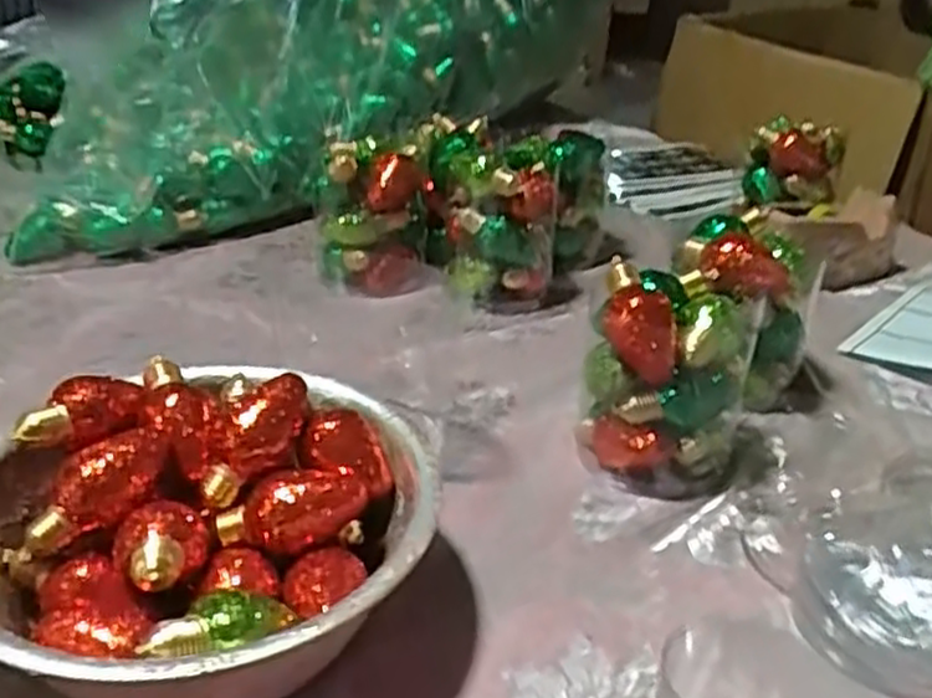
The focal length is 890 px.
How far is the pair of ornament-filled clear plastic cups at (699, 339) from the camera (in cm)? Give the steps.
Opposite edges: (735, 216), (645, 495)
Actual size ≈ 24.9 cm
Apparent size = √((735 − 645)² + (495 − 216)²) = 293 px
Depth = focal length × actual size ÷ apparent size = 890 × 24.9 ÷ 293 = 75.6 cm
